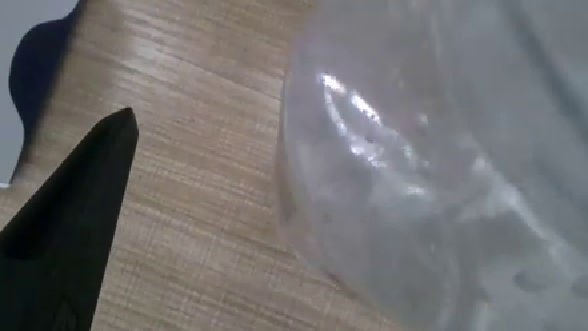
(1) For the surface at <442, 302> and the surface at <67, 223>, which is farther from the camera?
Solution: The surface at <442, 302>.
(2) Could you work out the distance between the bottle at pixel <486, 159> and the surface at <442, 302>?
Solution: 68 millimeters.
(3) For the log: distance between the surface at <43, 164> and the surface at <464, 231>?
Solution: 194 millimeters.
(4) What's the depth of the bottle at pixel <486, 159> in this frame?
Solution: 208 millimeters.
(5) From where this photo was taken, how far away is the surface at <200, 214>?
Solution: 201 millimeters.
(6) What's the depth to the surface at <43, 164>?
Solution: 196 millimeters.
(7) What is the Euclidean distance between the surface at <418, 326> and the surface at <200, 214>?
Solution: 108 millimeters.
